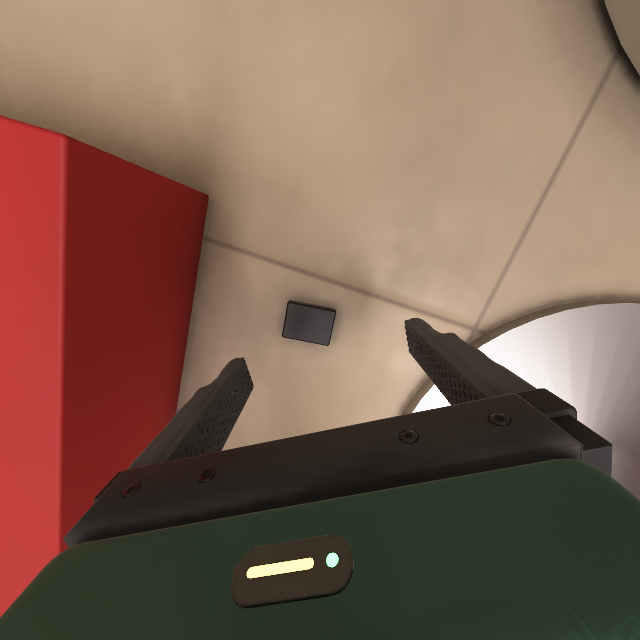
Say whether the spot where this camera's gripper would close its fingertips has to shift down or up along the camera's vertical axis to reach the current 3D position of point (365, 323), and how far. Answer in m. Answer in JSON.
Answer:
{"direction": "up", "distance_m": 0.021}

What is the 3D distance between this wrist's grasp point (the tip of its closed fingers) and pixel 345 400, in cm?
11.0

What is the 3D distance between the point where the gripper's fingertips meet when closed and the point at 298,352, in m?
0.08

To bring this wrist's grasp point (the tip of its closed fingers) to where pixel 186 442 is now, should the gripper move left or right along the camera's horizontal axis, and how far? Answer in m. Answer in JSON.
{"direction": "left", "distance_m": 0.058}

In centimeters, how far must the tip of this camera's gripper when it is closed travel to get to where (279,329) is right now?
8.4

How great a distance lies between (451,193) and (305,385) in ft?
0.71

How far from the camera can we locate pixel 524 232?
22.7cm

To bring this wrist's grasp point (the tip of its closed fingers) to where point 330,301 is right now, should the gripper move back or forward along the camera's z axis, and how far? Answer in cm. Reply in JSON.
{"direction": "forward", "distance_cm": 6.3}

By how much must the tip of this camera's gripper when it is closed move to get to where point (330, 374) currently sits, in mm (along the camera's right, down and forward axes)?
(6, 30, 83)

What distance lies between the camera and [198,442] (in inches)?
4.53

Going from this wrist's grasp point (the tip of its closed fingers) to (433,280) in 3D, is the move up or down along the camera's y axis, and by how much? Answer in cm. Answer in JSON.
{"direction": "up", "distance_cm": 5.9}

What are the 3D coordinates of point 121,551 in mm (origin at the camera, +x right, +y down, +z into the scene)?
(-38, 45, 52)

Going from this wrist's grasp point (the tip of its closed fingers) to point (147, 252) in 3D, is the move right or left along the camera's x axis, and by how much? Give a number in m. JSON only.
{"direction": "left", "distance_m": 0.110}

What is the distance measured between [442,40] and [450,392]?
247 millimetres

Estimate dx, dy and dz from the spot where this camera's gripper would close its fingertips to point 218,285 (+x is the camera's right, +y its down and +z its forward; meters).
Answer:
(-0.097, -0.055, 0.061)

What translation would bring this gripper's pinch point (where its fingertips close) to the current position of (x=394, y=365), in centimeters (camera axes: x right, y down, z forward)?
(6.9, 2.1, 7.9)

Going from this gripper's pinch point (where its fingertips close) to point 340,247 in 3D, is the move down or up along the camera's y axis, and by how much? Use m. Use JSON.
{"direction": "up", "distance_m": 0.087}

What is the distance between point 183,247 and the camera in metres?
0.20

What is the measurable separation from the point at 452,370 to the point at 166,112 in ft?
0.89

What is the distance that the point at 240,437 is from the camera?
0.29 m
